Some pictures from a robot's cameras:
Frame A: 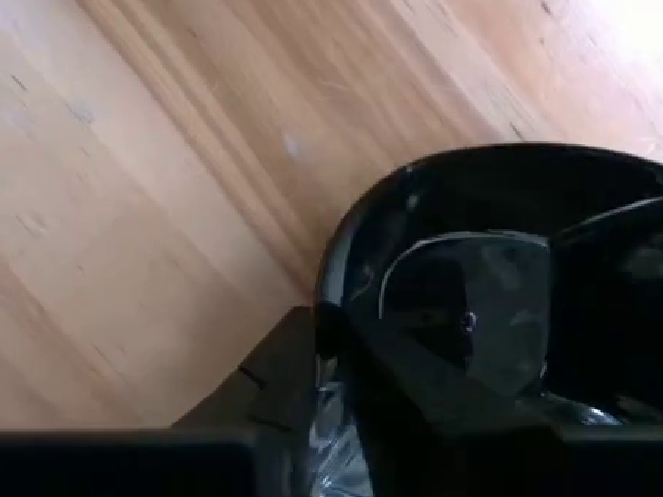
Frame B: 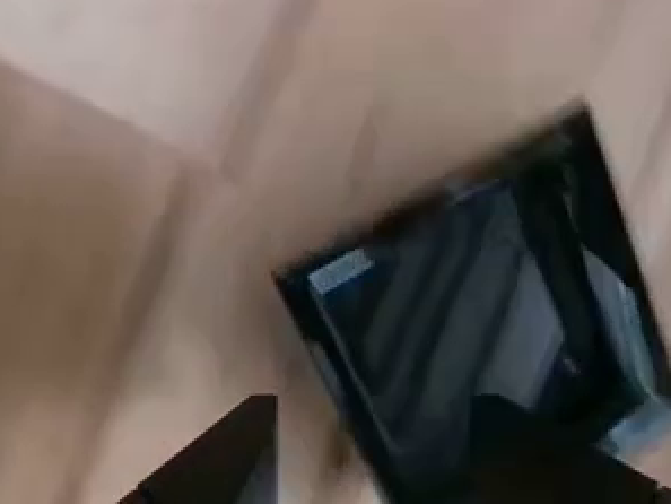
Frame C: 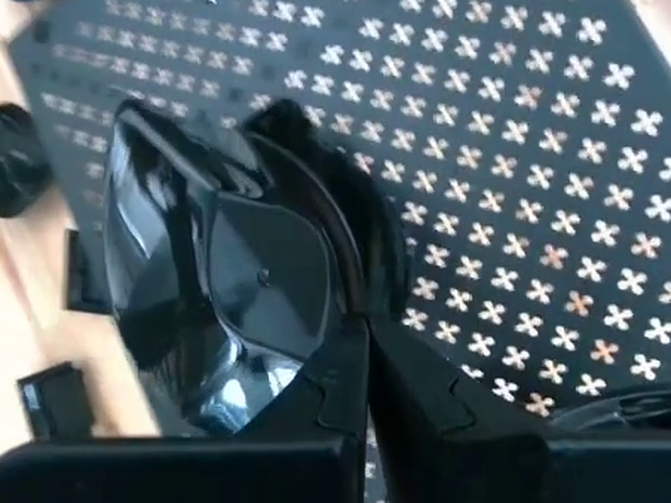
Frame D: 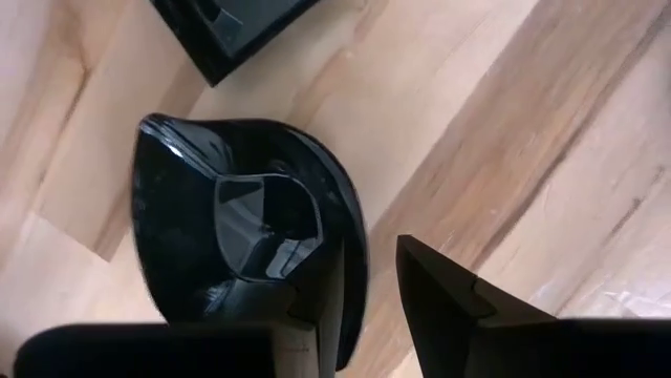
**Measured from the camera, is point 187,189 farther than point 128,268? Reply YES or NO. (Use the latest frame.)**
NO.

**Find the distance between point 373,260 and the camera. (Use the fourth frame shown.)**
Point 373,260 has a depth from the camera of 5.6 inches.

